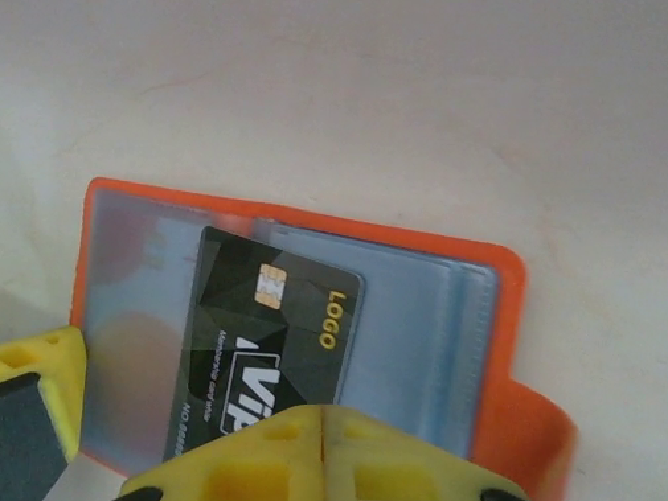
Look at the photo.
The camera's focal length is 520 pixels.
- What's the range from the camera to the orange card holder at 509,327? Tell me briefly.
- It's roughly 12.9cm from the lens.
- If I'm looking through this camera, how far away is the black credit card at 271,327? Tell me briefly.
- I'd say 14.7cm.
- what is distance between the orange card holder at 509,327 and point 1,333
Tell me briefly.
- It's about 19.2cm.
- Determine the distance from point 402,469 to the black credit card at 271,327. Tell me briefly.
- I'd say 7.9cm.
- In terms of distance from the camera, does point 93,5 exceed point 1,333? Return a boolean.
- False
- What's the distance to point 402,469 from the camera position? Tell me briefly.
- It's 7.3cm away.
